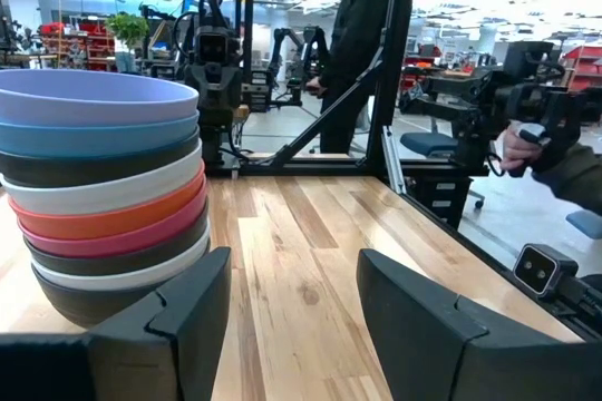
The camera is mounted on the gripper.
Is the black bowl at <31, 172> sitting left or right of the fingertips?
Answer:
Left.
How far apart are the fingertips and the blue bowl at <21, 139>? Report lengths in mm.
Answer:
190 mm.
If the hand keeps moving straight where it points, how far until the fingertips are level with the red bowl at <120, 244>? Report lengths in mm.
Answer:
126 mm.
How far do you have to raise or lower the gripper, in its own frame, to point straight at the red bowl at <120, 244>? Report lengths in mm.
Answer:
Down by 56 mm.
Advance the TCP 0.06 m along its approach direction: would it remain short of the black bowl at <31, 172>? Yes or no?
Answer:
Yes.
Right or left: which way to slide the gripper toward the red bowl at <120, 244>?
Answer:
Left.
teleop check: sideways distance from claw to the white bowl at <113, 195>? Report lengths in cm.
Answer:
Left by 11.0 cm.
